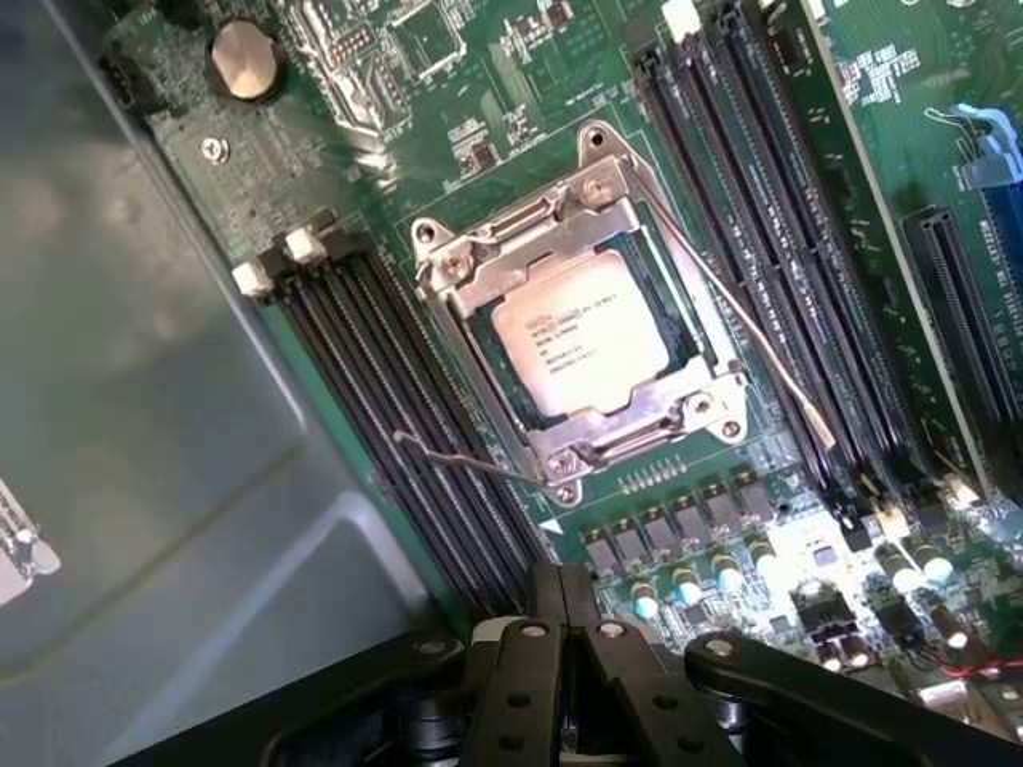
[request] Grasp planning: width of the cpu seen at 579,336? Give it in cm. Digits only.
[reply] 4.3
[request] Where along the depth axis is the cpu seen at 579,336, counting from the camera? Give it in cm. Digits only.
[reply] 18.3
